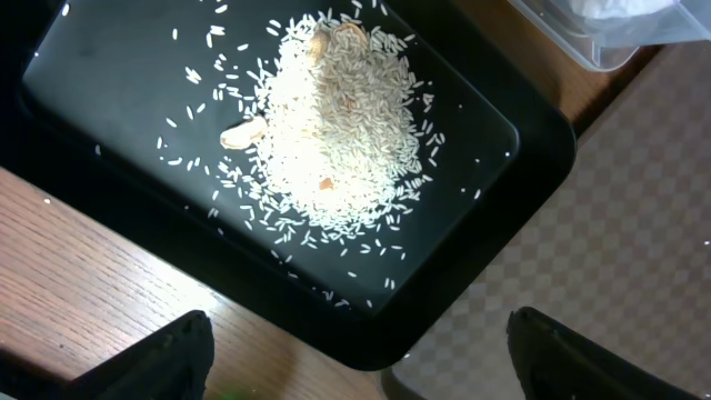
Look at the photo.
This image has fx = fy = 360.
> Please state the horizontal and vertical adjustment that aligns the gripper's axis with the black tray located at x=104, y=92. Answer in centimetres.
left by 13.7 centimetres, up by 4.0 centimetres
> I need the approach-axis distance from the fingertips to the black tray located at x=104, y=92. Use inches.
~5.0 inches
